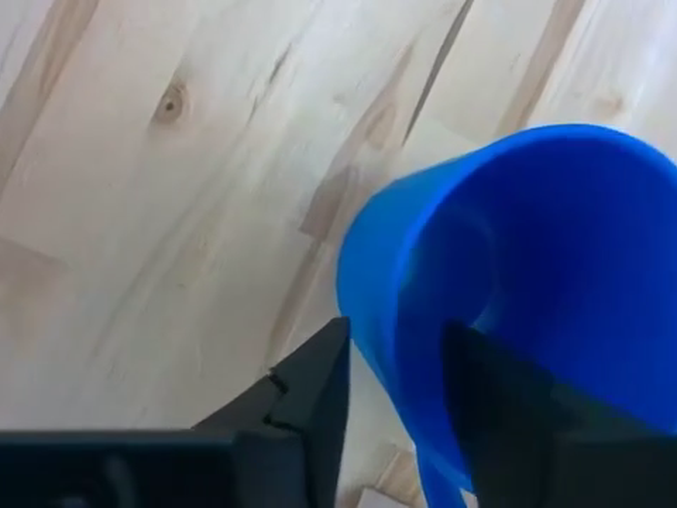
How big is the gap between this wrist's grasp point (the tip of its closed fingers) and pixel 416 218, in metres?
0.034

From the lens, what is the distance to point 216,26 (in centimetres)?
16.8

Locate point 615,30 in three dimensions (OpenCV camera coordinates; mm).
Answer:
(121, -98, 193)

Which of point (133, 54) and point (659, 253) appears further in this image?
point (133, 54)

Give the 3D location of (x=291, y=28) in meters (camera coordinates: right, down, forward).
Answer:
(-0.018, -0.085, 0.173)

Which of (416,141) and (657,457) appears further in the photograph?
(416,141)

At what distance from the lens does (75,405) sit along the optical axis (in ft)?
0.560

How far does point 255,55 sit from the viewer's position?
17.1cm

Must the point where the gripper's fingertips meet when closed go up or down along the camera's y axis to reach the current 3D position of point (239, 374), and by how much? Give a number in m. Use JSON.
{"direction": "down", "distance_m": 0.027}

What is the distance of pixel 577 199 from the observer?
0.422 ft

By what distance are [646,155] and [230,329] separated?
14.5 centimetres

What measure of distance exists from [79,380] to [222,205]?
83mm

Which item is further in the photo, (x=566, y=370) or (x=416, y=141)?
(x=416, y=141)

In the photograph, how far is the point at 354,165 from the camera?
180 mm

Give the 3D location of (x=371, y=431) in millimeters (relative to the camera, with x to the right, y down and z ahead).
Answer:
(14, 74, 190)

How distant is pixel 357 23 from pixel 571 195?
10.5 centimetres

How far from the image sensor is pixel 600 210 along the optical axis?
124 mm

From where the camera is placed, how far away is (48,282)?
0.166m

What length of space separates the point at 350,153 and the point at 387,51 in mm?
42

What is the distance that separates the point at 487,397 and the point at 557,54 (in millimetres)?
171

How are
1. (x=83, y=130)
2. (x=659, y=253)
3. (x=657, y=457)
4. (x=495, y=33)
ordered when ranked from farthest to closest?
(x=495, y=33) > (x=83, y=130) > (x=659, y=253) > (x=657, y=457)

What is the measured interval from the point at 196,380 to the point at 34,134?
0.105 m

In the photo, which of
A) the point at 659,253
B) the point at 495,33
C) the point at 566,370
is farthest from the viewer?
the point at 495,33

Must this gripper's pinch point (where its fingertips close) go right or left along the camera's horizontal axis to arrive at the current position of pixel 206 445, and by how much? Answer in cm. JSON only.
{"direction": "left", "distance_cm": 2.4}

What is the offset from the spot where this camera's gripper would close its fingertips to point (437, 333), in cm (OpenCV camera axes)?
(2.5, 1.1, 7.1)

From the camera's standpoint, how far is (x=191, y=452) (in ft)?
0.113

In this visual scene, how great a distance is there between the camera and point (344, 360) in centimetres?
8.6
